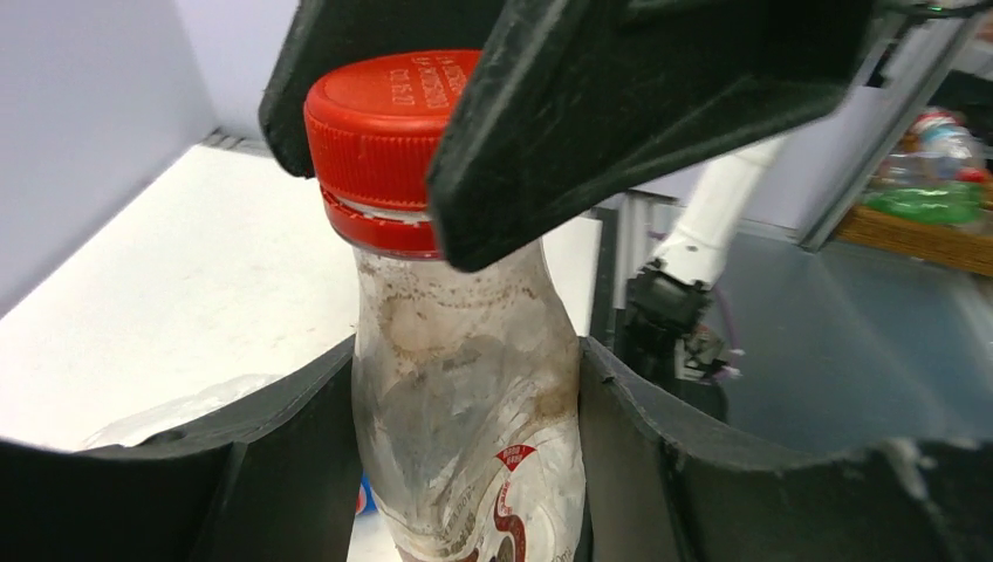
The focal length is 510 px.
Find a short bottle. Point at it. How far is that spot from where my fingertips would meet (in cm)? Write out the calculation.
Where the fingertips would meet: at (476, 344), depth ≈ 14.9 cm
Short bottle: at (466, 345), depth ≈ 10.2 cm
Forward = object depth - fingertip depth = 10.2 - 14.9 = -4.7 cm
Right of the fingertips ≈ 0.0 cm
Down from the fingertips ≈ -0.5 cm
Total distance = √(forward² + right² + down²) = √((-4.7)² + 0.0² + (-0.5)²) = 4.7 cm
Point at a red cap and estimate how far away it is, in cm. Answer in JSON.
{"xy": [381, 104], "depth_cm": 7.4}
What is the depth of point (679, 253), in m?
0.507
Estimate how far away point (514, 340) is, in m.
0.107
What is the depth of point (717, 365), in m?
0.627
